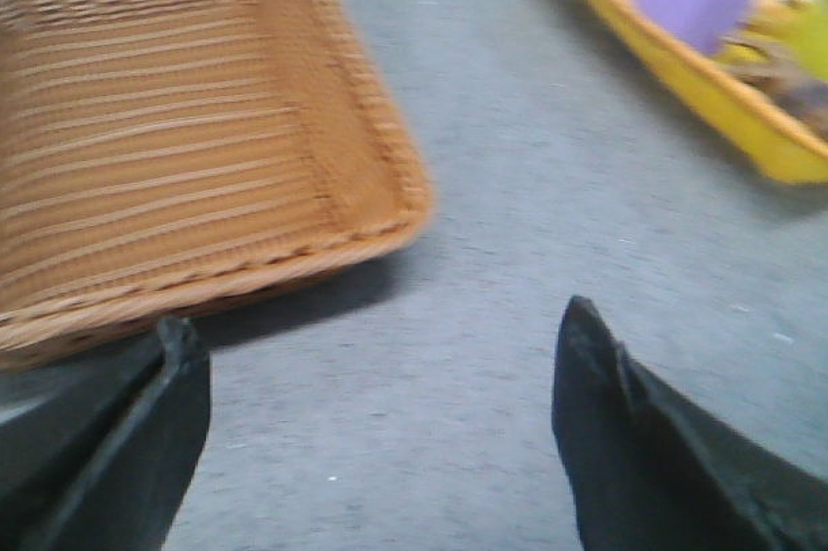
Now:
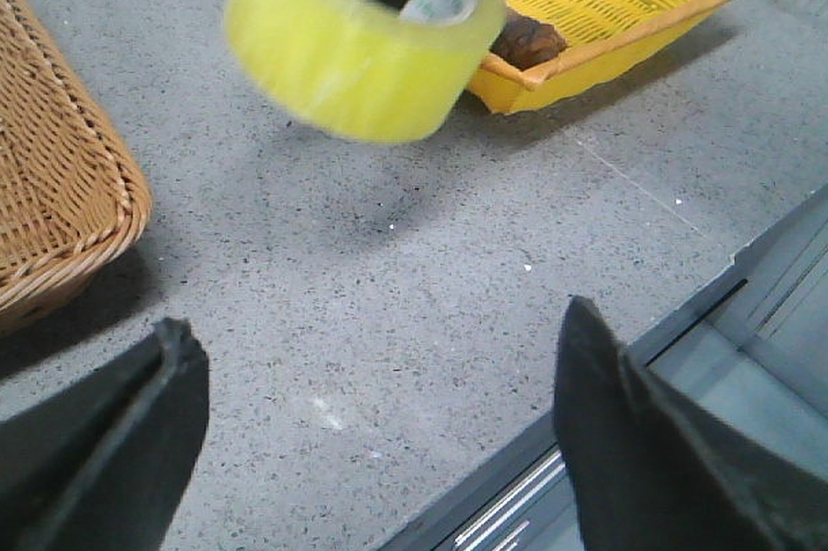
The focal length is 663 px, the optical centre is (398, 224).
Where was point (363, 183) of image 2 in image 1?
[612, 216]
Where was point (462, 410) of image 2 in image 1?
hidden
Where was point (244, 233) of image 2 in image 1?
[488, 243]
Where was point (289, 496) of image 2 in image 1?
[515, 510]
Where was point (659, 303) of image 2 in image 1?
out of view
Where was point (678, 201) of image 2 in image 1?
out of view
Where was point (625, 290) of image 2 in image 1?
out of view
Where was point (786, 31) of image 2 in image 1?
out of view
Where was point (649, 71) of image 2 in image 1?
out of view
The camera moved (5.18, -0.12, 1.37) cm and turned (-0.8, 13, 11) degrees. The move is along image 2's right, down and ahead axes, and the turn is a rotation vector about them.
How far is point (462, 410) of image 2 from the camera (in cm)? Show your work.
In image 1: hidden, so can't triangulate
Depth ≈ 30.9 cm
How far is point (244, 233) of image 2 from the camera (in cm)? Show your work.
In image 1: (488, 243)
Lens distortion: small
Corrected for the turn = (488, 243) rotated by (0.8, -13, -11) degrees = (339, 231)
Parallax in x = 339 - 244 = 95 px
Pixels from centre = 339 - 398 = -59 px
Depth = (focal length · move right - pixels from centre · move ahead) / parallax = (663 · 5.18 - (-59) · 1.37) / 95 = (3434.34 - (-80.83)) / 95 = 3515.17 / 95 = 37.0 cm
